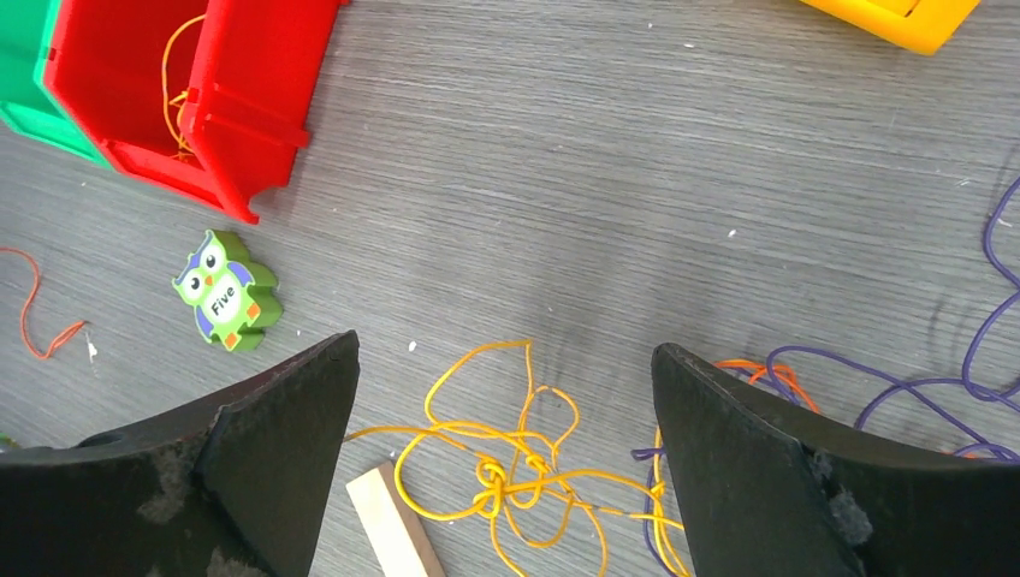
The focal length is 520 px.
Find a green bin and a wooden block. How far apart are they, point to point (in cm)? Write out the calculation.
Green bin: at (33, 114), depth ≈ 34.7 cm
Wooden block: at (391, 523), depth ≈ 27.4 cm
Offset in the image plane ≈ 35.4 cm
Depth offset = 34.7 − 27.4 = 7.3 cm
Straight-line distance = √(offset in the image plane² + depth offset²) = √(35.4² + 7.3²) = 36.1 cm
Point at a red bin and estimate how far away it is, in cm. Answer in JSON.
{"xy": [245, 57], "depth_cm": 26.2}
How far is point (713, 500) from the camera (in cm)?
10.4
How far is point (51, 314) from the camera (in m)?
0.405
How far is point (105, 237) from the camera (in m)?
0.385
